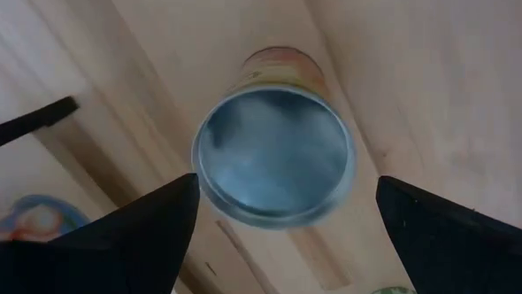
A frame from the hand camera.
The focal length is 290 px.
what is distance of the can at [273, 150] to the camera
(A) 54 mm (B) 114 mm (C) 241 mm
B
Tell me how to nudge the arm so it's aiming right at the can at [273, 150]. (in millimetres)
left 8 mm, up 13 mm
